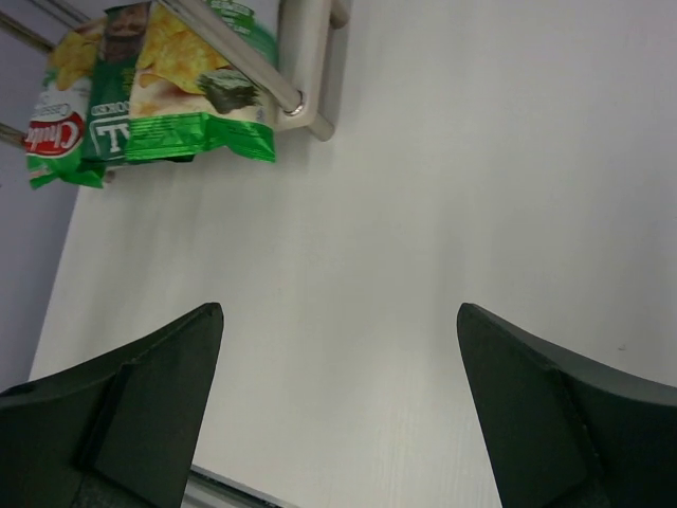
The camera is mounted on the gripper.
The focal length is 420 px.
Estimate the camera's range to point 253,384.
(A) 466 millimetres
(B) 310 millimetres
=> A
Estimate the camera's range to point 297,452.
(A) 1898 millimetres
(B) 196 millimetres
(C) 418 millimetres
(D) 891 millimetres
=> C
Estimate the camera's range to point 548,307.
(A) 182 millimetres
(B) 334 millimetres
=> B
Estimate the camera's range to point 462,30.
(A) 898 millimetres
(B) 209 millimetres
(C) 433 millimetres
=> C
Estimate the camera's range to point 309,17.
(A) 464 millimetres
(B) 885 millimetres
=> A
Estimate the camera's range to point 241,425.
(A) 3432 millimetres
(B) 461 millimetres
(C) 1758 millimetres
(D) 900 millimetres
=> B
